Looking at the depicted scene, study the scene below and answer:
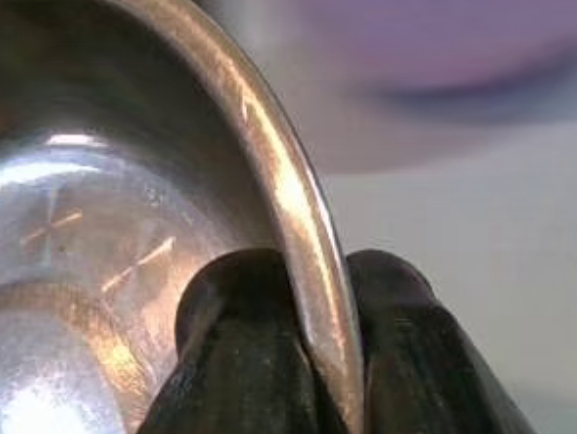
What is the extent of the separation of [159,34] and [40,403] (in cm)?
7.1

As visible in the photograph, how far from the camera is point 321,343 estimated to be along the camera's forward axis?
7.2cm

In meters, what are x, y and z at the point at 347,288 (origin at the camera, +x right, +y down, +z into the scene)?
(0.005, 0.007, 0.074)

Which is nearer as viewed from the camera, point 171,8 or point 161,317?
point 171,8

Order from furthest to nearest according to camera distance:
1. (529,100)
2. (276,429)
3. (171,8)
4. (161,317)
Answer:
(529,100) → (161,317) → (171,8) → (276,429)

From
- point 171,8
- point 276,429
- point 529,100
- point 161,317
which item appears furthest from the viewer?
point 529,100

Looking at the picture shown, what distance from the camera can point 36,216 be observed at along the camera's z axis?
5.89 inches

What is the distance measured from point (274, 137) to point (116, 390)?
2.48 inches

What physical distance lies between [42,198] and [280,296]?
0.086 metres

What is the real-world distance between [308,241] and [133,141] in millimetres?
70

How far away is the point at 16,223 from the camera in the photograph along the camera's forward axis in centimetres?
15.1

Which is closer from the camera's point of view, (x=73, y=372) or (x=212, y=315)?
(x=212, y=315)

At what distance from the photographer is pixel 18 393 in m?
0.137

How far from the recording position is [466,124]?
0.886ft

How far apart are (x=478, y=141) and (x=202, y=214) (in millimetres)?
153

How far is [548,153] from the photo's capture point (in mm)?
249

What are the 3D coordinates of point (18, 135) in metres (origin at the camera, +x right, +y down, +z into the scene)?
(-0.052, -0.016, 0.151)

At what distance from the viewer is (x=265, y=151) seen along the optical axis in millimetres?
82

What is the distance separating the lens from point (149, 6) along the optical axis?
100mm

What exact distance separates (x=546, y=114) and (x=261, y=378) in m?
0.223

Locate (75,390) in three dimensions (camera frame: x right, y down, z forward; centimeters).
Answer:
(-3.6, 2.9, 13.1)

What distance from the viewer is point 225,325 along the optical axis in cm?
7.4

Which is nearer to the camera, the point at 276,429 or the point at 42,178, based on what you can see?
the point at 276,429
